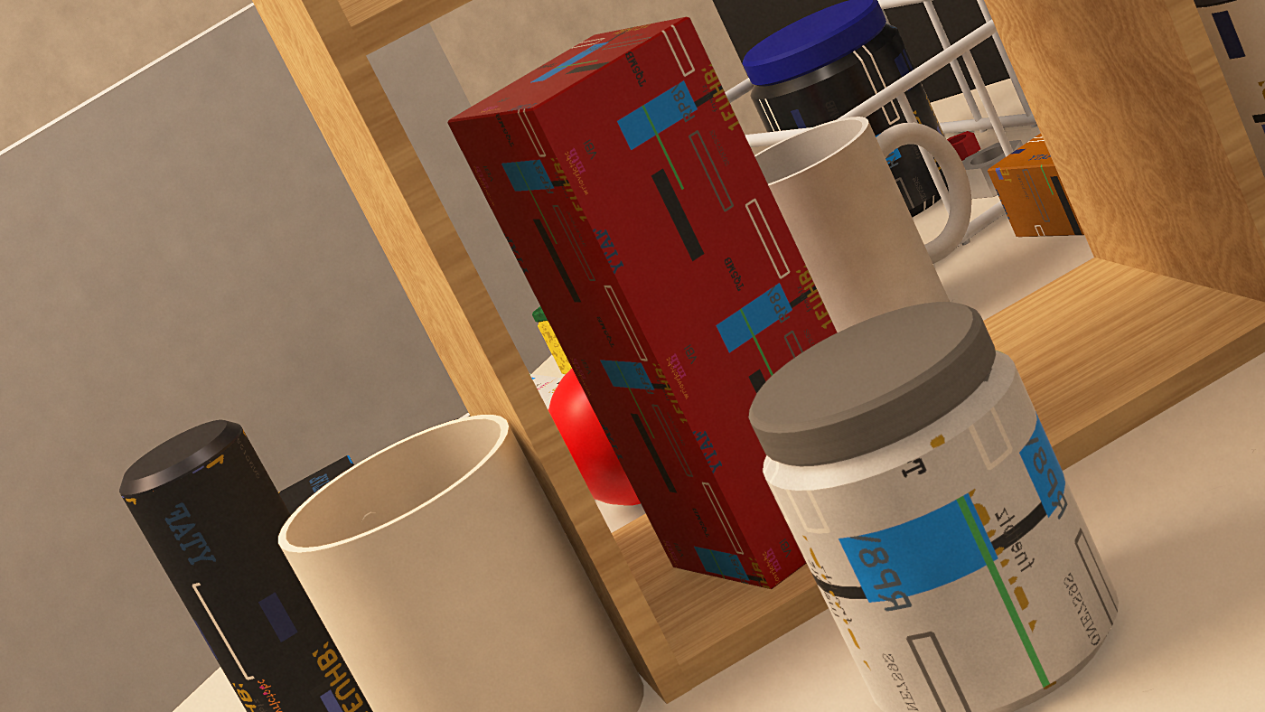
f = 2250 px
Which one's nearer, the mug near [457, 582] or the jar near [933, 513]? the jar
Can you tell how far the box near [657, 276] is from the camera? 31.1 in
How far is the surface at [594, 708] from me, looking through this camera? 30.9 in
The surface at [913, 557] vs the surface at [1159, 216], which is nearer the lens? the surface at [913, 557]
Which is nearer to us in this shot, the surface at [688, 452] or the surface at [163, 33]? the surface at [688, 452]
